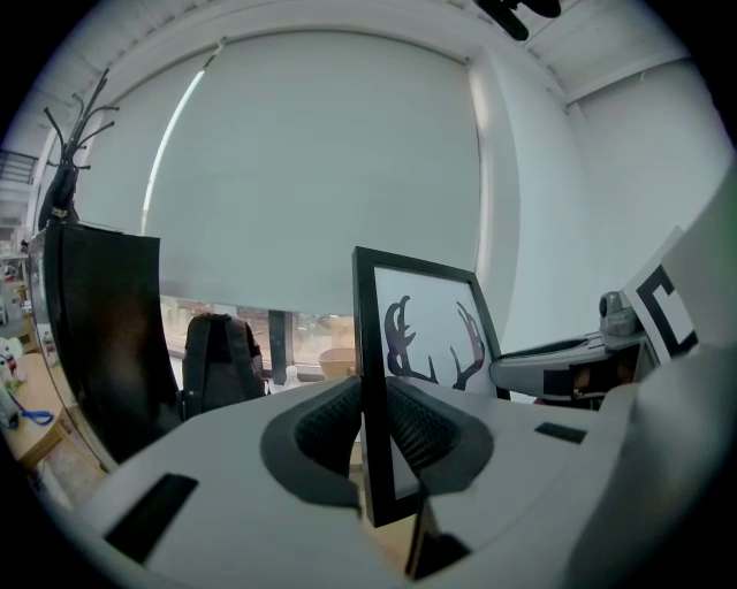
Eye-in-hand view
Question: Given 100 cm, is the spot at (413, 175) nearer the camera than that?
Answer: yes

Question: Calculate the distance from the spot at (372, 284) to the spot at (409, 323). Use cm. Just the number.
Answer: 4.3

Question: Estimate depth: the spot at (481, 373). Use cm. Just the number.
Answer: 13.8

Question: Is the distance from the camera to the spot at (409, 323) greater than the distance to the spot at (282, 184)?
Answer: no

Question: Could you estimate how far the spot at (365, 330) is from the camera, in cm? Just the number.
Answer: 12.2

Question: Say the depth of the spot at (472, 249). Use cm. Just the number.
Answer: 75.0

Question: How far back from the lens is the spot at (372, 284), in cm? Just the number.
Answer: 13.6

